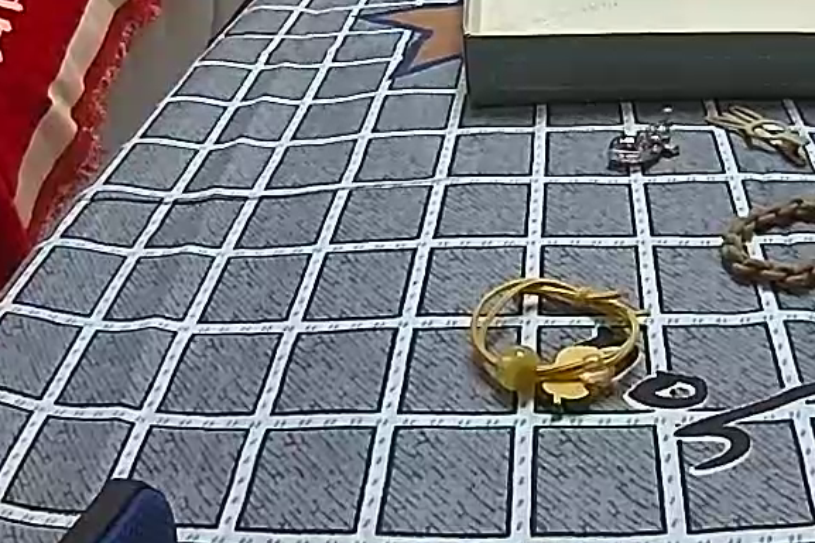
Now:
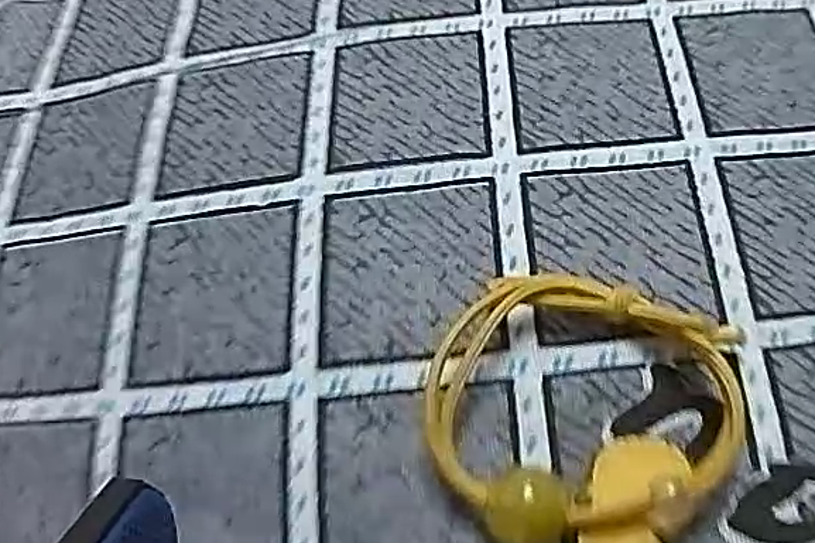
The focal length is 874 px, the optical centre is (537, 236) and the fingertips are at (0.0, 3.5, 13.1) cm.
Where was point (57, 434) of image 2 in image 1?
[254, 338]
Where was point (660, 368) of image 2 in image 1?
[602, 328]
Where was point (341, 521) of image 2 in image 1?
[416, 378]
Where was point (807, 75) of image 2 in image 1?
[718, 213]
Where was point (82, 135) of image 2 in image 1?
[286, 213]
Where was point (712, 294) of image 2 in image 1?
[638, 300]
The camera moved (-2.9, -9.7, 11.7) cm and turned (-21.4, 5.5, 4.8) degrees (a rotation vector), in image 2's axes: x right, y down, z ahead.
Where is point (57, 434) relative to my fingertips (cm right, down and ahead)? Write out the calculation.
Match in image 1: (254, 338)
Lens distortion: significant, but it mostly cancels in the depth
Corrected for the turn = (254, 338) rotated by (21.4, -5.5, -4.8) degrees = (146, 33)
Disparity in y = 33 − 434 = -401 px
Pixels from centre = 33 − 236 = -203 px
Depth = (focal length × move down − pixels from centre × move ahead) ÷ disparity = (874 × (-9.7) − (-203) × 11.7) ÷ (-401) = (-8477.8 − (-2375.1)) ÷ (-401) = -6102.7 ÷ (-401) = 15.2 cm
Right of the camera ≈ -9.6 cm
Down from the camera ≈ 3.9 cm
From the fingertips = (right, down, depth) − fingertips = (-9.6, 3.9, 15.2) − (0.0, 3.5, 13.1) = (-9.6, 0.4, 2.1) cm
Between the fingers? no
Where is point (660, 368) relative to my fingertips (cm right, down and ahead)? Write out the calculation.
Match in image 1: (602, 328)
Lens distortion: small
Corrected for the turn = (602, 328) rotated by (21.4, -5.5, -4.8) degrees = (511, -7)
Disparity in y = -7 − 368 = -375 px
Pixels from centre = -7 − 236 = -243 px
Depth = (focal length × move down − pixels from centre × move ahead) ÷ disparity = (874 × (-9.7) − (-243) × 11.7) ÷ (-375) = (-8477.8 − (-2843.1)) ÷ (-375) = -5634.7 ÷ (-375) = 15.0 cm
Right of the camera = (x − centre x) × depth ÷ focal length = (660 − 537) × 15.0 ÷ 874 = 2.1 cm
Down from the camera = (y − centre y) × depth ÷ focal length = (368 − 236) × 15.0 ÷ 874 = 2.3 cm
From the fingertips = (right, down, depth) − fingertips = (2.1, 2.3, 15.0) − (0.0, 3.5, 13.1) = (2.1, -1.2, 1.9) cm
Between the fingers? no
